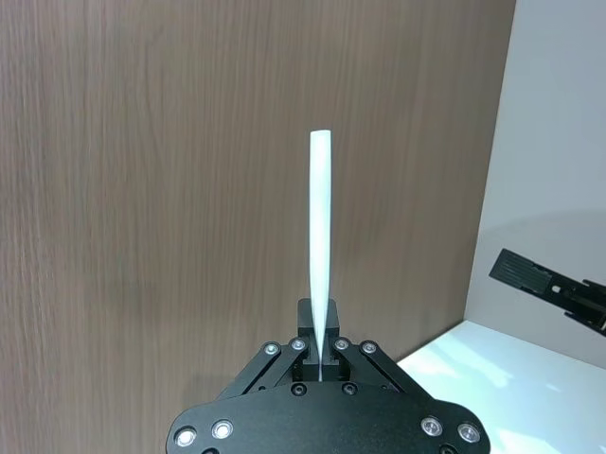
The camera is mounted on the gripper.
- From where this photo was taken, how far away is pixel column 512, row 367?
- About 612mm
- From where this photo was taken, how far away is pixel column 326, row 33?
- About 356mm
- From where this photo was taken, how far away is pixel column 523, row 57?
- About 662mm
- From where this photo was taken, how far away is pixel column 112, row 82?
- About 234mm
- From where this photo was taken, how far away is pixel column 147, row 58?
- About 246mm
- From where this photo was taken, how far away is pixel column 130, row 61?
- About 239mm
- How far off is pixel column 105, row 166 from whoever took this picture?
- About 241mm
